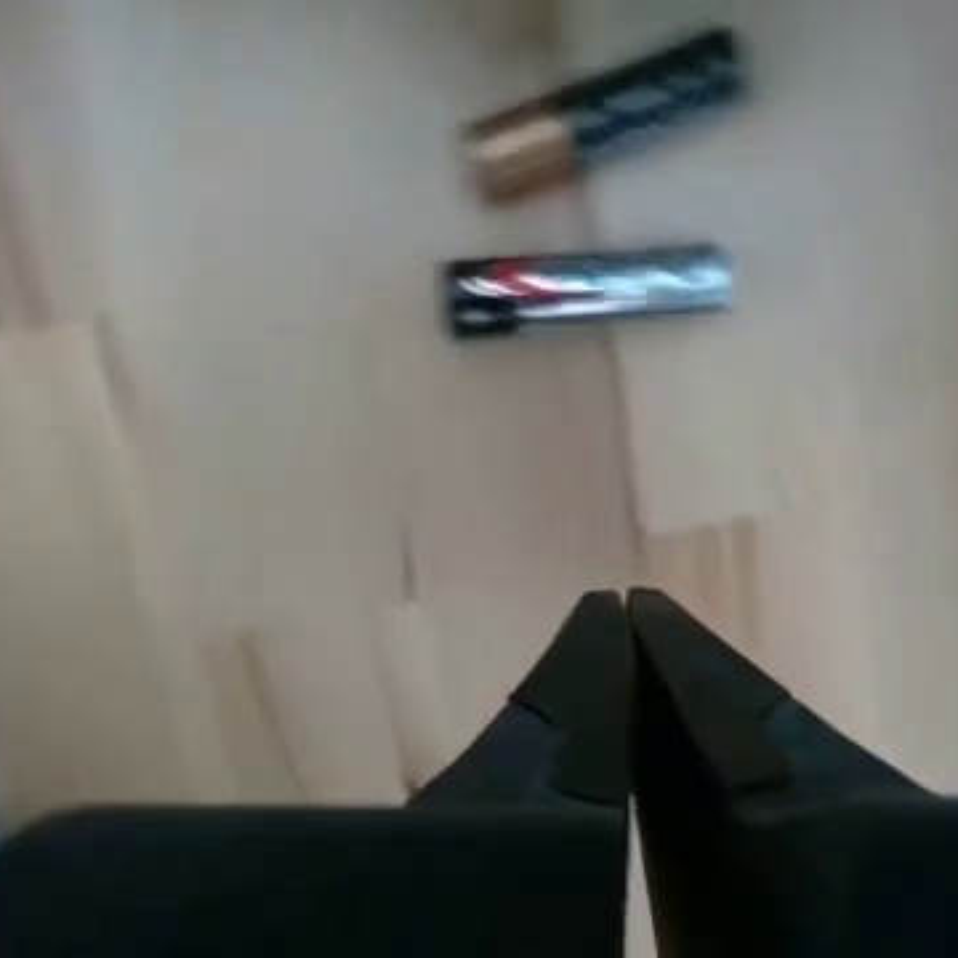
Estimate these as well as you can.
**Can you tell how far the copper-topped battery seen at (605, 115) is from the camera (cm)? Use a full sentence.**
The copper-topped battery seen at (605, 115) is at a depth of 14.3 cm.

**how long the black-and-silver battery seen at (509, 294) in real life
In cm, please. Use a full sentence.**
From one end to the other, the black-and-silver battery seen at (509, 294) is roughly 4.9 cm.

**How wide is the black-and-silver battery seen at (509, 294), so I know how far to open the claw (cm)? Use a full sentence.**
The real-world width of the black-and-silver battery seen at (509, 294) is close to 1.1 cm.

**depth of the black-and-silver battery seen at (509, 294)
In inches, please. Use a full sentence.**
From the lens, the black-and-silver battery seen at (509, 294) is about 5.8 in away.

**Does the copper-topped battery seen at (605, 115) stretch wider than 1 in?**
No

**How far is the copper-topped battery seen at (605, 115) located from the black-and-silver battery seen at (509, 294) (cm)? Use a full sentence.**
A straight line from the copper-topped battery seen at (605, 115) to the black-and-silver battery seen at (509, 294) would be 3.3 cm long.

